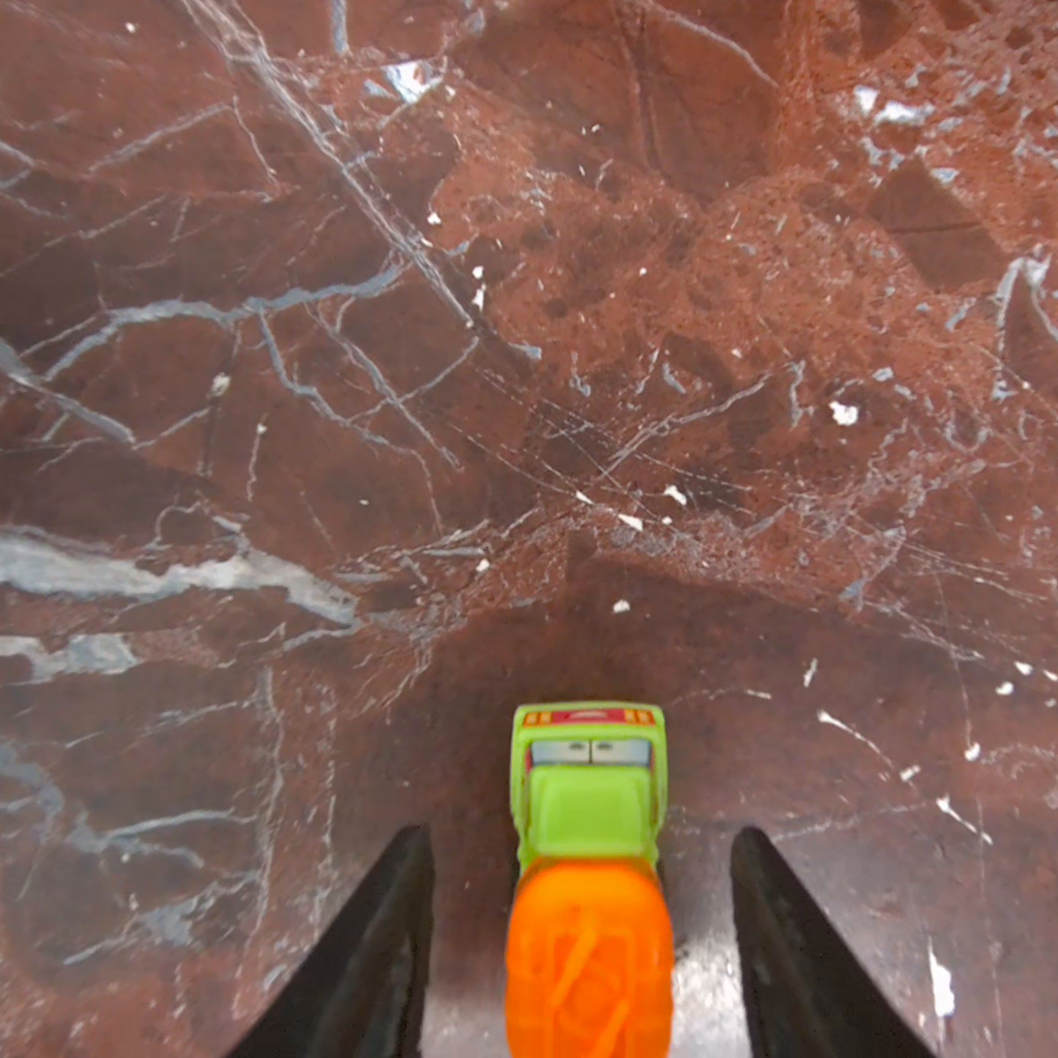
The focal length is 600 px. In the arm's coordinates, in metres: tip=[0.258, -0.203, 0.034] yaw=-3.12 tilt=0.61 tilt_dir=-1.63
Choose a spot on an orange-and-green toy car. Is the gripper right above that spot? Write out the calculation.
Orange-and-green toy car: at (590, 926)
Where the gripper would land: (584, 870)
Offset right in the image ≈ 0.001 m
Offset up in the image ≈ -0.005 m
Image right, in the arm's axes = (cos(yaw), sin(yaw)) = (cos(-3.12), sin(-3.12)) = (-1.000, -0.022)
Image up, in the arm's axes = (-sin(yaw), cos(yaw)) = (0.022, -1.000)
Move = offset right × image right + offset up × image up = 0.001 × (-1.000, -0.022) + (-0.005) × (0.022, -1.000) = (-0.001, 0.005) m
New position = tip + move = (0.258, -0.203) + (-0.001, 0.005) = (0.257, -0.198) m
Distance to move = √((-0.001)² + 0.005²) = 0.005 m
Lined up (within 0.02 m)? 0.005 < 0.02, so yes
